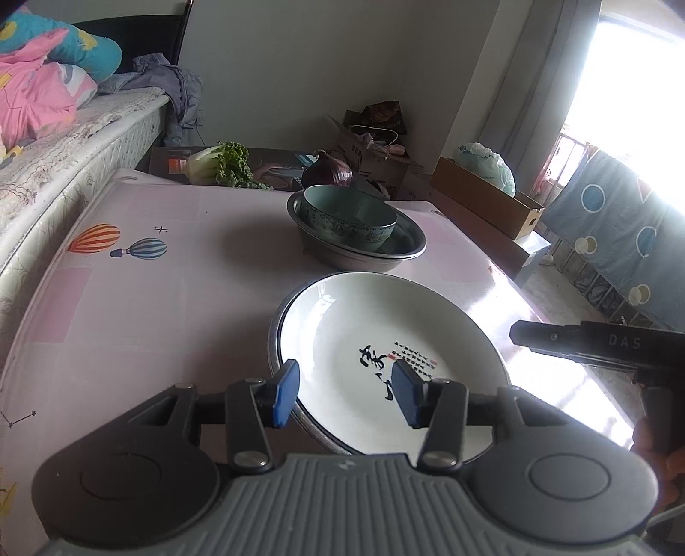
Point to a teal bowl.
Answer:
(349, 216)

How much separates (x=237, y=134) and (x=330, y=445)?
1840 millimetres

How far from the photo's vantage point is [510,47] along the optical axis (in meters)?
1.102

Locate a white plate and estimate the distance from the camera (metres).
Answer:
(385, 333), 0.280 metres

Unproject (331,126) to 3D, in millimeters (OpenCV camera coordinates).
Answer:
(-86, -1001, 1743)

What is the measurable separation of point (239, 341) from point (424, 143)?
1.632m

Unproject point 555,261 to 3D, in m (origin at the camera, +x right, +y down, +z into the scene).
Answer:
(1.720, -0.250, 2.216)

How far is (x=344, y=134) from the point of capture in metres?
1.714

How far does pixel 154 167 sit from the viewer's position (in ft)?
1.834

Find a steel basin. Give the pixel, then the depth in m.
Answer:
(406, 243), 0.373 m

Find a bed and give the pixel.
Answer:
[64, 141]

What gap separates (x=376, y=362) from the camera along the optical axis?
255 mm

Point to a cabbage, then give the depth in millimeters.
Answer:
(218,164), 494 millimeters

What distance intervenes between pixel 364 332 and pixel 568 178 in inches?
105.69

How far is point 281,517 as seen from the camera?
4.4 cm

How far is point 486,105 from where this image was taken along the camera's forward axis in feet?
4.338

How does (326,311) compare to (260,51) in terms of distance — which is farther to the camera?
(260,51)

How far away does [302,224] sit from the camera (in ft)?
1.050

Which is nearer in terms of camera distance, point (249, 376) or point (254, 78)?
point (249, 376)

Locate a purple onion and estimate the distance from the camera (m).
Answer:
(327, 169), 0.588 m

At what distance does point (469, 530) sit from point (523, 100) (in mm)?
1758

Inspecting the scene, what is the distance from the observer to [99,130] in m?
0.464
